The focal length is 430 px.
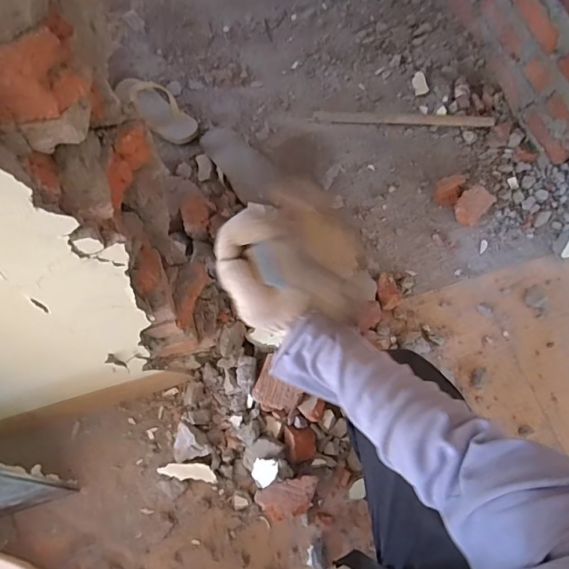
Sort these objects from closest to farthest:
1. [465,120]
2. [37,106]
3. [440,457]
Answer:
[37,106] → [440,457] → [465,120]

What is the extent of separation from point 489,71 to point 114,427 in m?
1.142

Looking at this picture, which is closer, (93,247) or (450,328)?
(93,247)

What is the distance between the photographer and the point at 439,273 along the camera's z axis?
0.878 metres

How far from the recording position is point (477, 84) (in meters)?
1.030

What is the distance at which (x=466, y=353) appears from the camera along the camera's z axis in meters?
0.794

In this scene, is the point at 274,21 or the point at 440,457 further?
the point at 274,21

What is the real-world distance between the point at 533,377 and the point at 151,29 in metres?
1.242

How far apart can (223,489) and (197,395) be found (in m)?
0.167

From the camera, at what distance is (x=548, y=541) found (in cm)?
23.3

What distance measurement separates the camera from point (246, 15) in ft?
4.085

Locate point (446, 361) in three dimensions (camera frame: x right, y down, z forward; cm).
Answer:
(30.5, 14.9, 78.1)

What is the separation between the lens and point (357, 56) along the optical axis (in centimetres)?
115.5

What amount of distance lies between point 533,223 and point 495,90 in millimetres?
344

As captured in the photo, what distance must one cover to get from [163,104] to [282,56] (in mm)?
334

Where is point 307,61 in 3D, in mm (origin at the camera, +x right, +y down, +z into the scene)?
(64, -552, 1167)

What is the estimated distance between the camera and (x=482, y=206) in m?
0.906

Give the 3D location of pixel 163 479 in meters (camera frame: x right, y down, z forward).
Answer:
(-0.204, 0.335, 0.713)

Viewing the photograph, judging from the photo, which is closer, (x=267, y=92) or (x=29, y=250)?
(x=29, y=250)

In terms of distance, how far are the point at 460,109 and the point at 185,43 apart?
0.711m

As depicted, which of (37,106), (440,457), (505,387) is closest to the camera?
(37,106)

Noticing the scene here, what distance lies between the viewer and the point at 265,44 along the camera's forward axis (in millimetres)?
1200

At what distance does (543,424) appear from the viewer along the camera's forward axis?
28.46 inches
